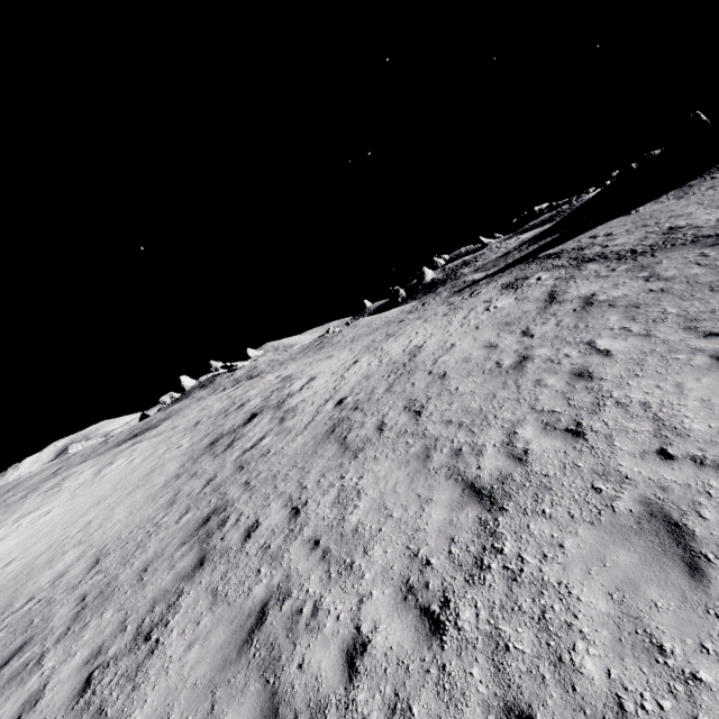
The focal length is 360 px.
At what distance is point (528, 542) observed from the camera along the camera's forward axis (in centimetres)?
492

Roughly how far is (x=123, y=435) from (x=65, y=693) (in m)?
28.7

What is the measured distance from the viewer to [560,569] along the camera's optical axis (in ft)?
14.5

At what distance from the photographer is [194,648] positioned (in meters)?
5.57

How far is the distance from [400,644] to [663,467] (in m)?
4.35

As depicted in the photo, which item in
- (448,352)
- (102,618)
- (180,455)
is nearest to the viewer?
(102,618)

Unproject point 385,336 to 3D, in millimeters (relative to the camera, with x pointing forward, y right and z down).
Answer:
(23000, 1689, -1473)

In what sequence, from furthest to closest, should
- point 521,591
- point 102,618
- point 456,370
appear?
point 456,370 → point 102,618 → point 521,591

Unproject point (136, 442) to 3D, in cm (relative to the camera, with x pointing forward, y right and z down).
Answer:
(1875, -1163, 431)

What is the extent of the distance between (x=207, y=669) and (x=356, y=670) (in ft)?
7.94

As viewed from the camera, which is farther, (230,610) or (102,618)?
(102,618)

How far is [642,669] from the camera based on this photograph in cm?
328

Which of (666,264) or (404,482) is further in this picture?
(666,264)

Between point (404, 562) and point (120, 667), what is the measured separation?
4959 millimetres

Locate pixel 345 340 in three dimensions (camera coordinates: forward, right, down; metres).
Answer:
(31.27, -1.22, -1.61)

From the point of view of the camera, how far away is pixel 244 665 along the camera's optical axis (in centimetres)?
496

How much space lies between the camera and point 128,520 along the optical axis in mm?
10852

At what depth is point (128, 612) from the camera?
702 cm

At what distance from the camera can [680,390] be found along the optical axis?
6.43 meters

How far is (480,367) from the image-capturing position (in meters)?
11.0

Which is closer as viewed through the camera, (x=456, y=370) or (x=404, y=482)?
(x=404, y=482)

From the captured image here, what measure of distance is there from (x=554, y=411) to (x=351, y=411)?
21.1 feet

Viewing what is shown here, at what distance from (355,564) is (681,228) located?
19.4m
